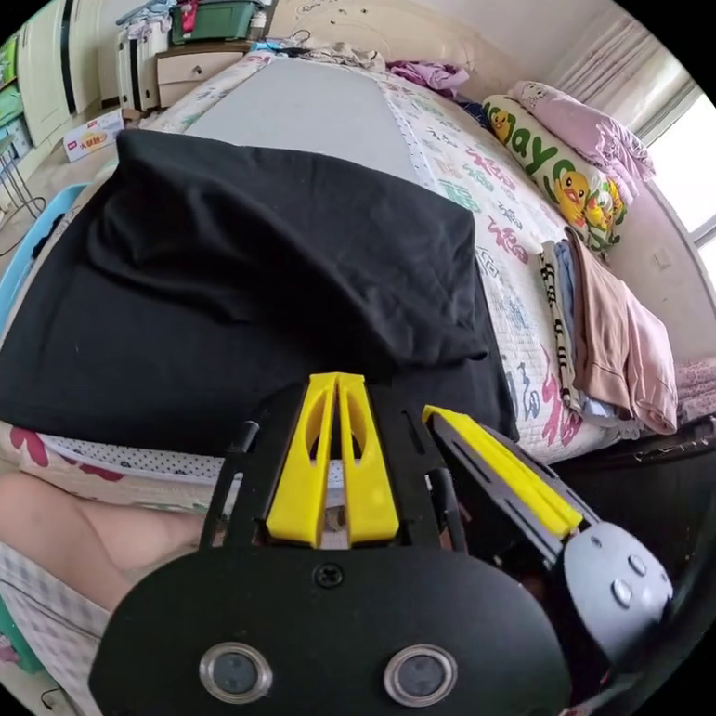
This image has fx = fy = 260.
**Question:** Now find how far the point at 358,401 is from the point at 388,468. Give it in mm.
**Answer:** 33 millimetres

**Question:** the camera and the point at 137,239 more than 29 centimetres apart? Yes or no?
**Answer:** no

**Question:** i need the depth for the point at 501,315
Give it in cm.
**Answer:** 36.8 centimetres

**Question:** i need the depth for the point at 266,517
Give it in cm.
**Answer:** 5.9 centimetres

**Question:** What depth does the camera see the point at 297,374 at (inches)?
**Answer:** 8.2 inches

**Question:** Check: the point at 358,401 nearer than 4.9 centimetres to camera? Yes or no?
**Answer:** no

